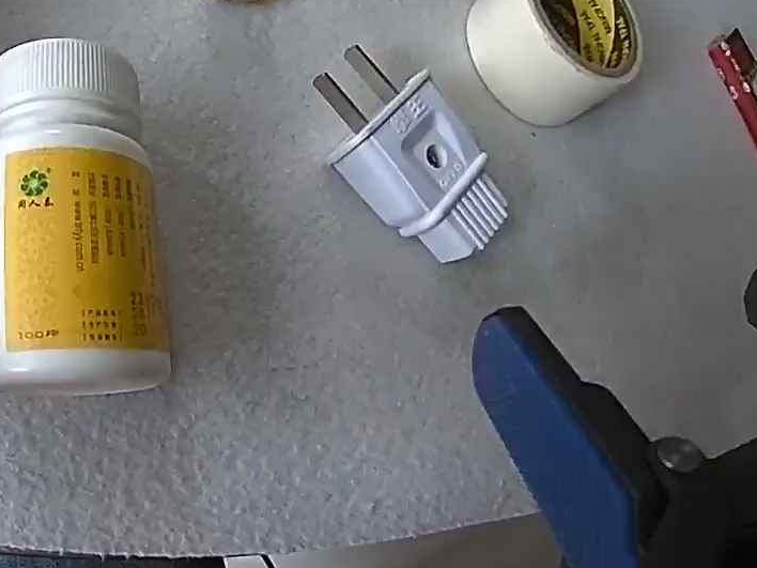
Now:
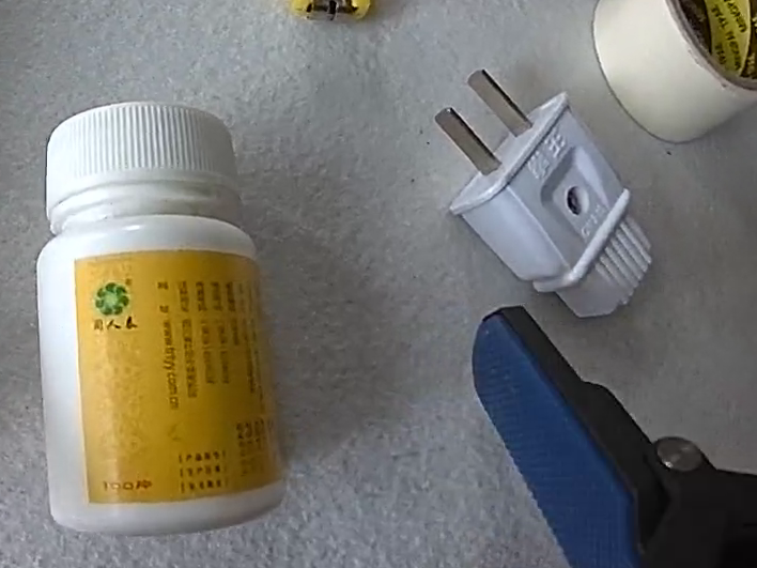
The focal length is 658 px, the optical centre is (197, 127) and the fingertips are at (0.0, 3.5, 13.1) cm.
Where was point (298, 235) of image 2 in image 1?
[191, 173]
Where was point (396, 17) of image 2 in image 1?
[287, 2]
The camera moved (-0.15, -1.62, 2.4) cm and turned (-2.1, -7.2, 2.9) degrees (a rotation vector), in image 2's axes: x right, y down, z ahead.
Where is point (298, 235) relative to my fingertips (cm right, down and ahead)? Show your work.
In image 1: (191, 173)
Lens distortion: small
Corrected for the turn = (191, 173) rotated by (2.1, 7.2, -2.9) degrees = (276, 147)
Shift in y = 147 − 235 = -88 px
Pixels from centre = 147 − 127 = 20 px
Depth = (focal length × move down − pixels from centre × move ahead) ÷ shift = (658 × (-1.62) − 20 × 2.4) ÷ (-88) = (-1065.96 − 48) ÷ (-88) = -1113.96 ÷ (-88) = 12.7 cm
Right of the camera = (x − centre x) × depth ÷ focal length = (298 − 197) × 12.7 ÷ 658 = 1.9 cm
Down from the camera = (y − centre y) × depth ÷ focal length = (235 − 127) × 12.7 ÷ 658 = 2.1 cm
Offset = (right, down, depth) − fingertips = (1.9, 2.1, 12.7) − (0.0, 3.5, 13.1) = (1.9, -1.4, -0.4) cm
Between the fingers? maybe
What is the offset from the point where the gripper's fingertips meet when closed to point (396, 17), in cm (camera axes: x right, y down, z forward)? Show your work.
In image 1: (287, 2)
Lens distortion: small
Corrected for the turn = (287, 2) rotated by (2.1, 7.2, -2.9) degrees = (367, -33)
Shift in y = -33 − 17 = -50 px
Pixels from centre = -33 − 127 = -160 px
Depth = (focal length × move down − pixels from centre × move ahead) ÷ shift = (658 × (-1.62) − (-160) × 2.4) ÷ (-50) = (-1065.96 − (-384)) ÷ (-50) = -681.96 ÷ (-50) = 13.6 cm
Right of the camera ≈ 4.3 cm
Down from the camera ≈ -2.4 cm
Offset = (right, down, depth) − fingertips = (4.3, -2.4, 13.6) − (0.0, 3.5, 13.1) = (4.3, -5.9, 0.5) cm
Between the fingers? no
